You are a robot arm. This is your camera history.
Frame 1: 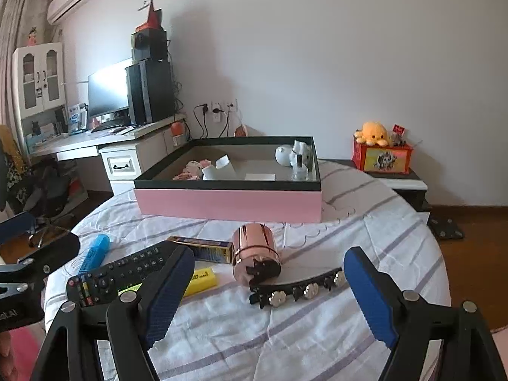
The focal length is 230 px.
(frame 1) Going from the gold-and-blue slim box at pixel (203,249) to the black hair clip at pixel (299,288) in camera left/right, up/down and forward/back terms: 0.098 m right, 0.023 m down and 0.050 m back.
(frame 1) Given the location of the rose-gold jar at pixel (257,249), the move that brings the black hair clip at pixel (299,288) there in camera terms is 0.037 m left, 0.035 m up and 0.012 m forward.
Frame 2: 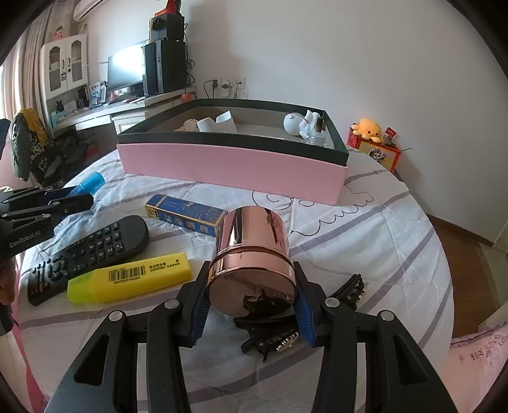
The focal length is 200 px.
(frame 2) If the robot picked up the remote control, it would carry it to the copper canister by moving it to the right in the frame.
